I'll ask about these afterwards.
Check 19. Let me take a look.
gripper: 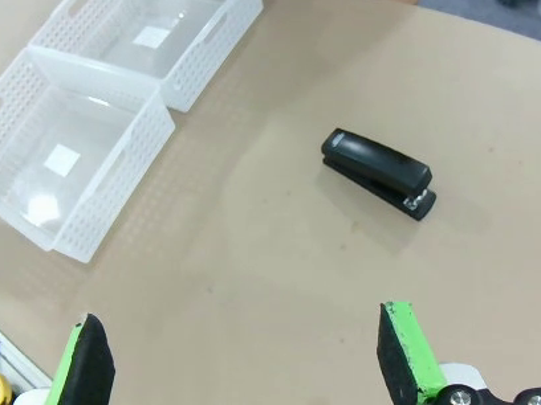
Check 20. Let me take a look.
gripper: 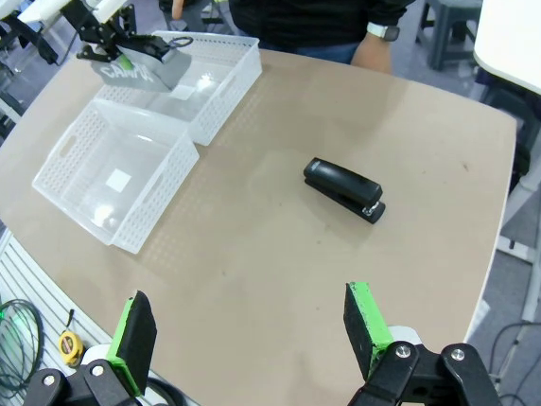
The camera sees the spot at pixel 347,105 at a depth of 0.55 meters.
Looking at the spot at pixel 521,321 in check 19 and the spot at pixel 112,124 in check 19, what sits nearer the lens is the spot at pixel 521,321 in check 19.
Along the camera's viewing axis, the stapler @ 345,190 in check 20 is 0.43 meters out.
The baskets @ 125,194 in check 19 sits 0.53 meters from the camera.
